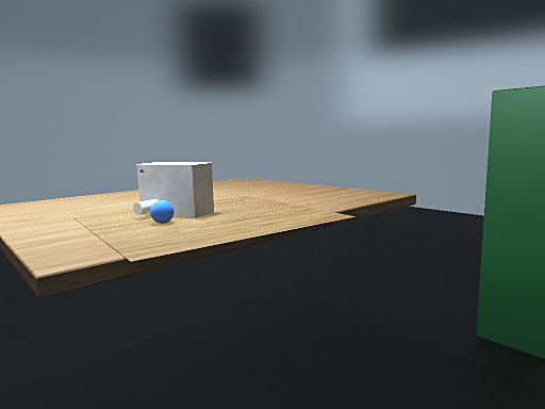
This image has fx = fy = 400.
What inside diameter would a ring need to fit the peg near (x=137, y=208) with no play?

Approx. 2.6 centimetres

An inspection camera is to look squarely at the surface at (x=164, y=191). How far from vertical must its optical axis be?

Approx. 90 degrees

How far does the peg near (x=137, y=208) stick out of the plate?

Approx. 5.3 centimetres

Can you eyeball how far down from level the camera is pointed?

Approx. 10 degrees

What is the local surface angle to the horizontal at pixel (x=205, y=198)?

Approx. 90 degrees

